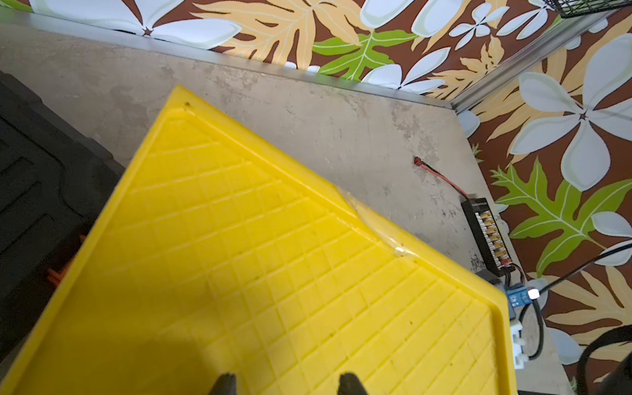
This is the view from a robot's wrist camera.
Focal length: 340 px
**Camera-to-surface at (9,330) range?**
I'd estimate 0.184 m.

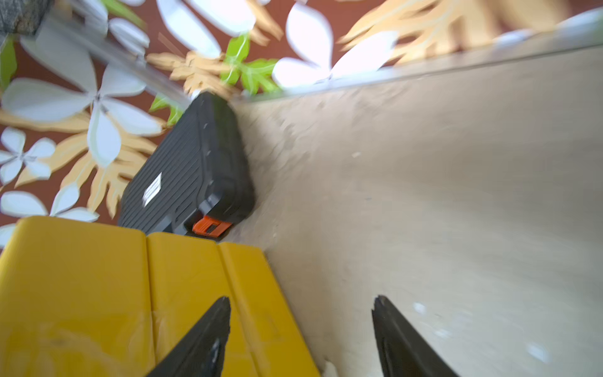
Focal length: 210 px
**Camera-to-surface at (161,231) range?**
I'd estimate 0.363 m.

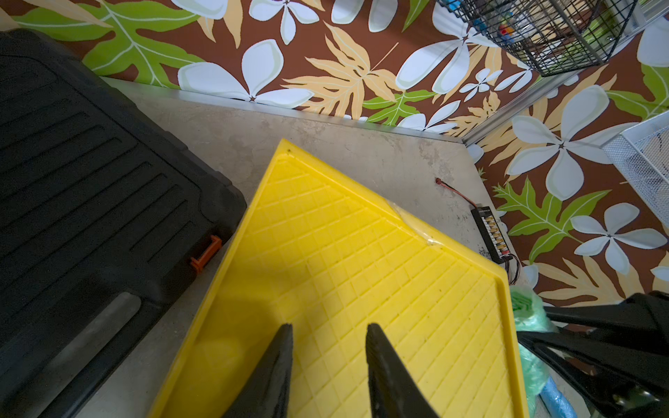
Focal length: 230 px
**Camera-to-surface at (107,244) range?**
I'd estimate 0.190 m.

